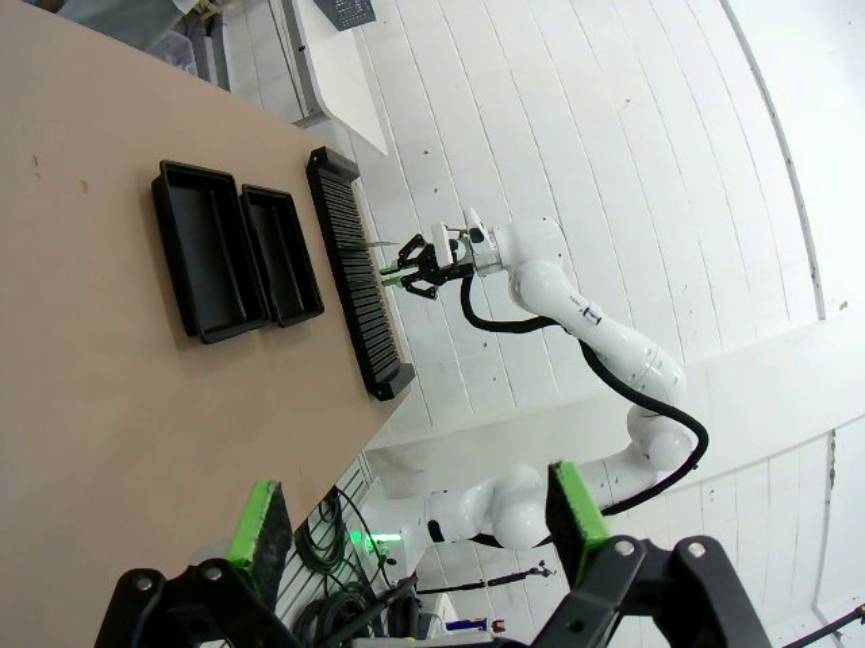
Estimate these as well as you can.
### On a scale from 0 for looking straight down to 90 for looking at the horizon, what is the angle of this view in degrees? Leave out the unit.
79

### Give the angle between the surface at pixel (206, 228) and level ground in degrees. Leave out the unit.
2

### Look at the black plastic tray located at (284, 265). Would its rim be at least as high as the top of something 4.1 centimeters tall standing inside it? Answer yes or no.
no

